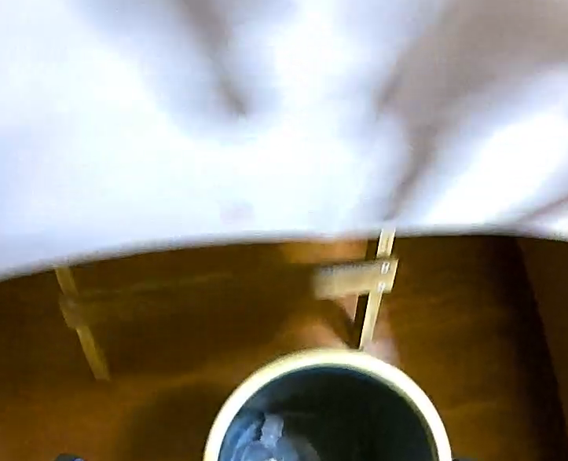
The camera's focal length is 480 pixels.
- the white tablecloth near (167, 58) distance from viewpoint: 4in
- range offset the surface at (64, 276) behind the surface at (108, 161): 16in
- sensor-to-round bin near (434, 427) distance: 17in
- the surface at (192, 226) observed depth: 6in
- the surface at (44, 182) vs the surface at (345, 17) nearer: The surface at (345, 17)
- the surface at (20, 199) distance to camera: 5in
